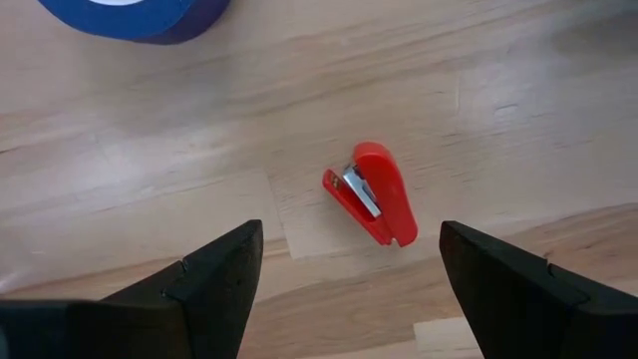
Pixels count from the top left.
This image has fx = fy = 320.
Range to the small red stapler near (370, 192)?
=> 11.7 cm
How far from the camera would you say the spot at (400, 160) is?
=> 12.8 cm
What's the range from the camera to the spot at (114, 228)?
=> 14.7 cm
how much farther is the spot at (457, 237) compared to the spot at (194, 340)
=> 2.7 cm
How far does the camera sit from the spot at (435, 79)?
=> 11.7 cm
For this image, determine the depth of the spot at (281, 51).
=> 11.7 cm
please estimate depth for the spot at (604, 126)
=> 11.9 cm
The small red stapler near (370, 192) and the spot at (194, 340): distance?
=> 7.4 cm
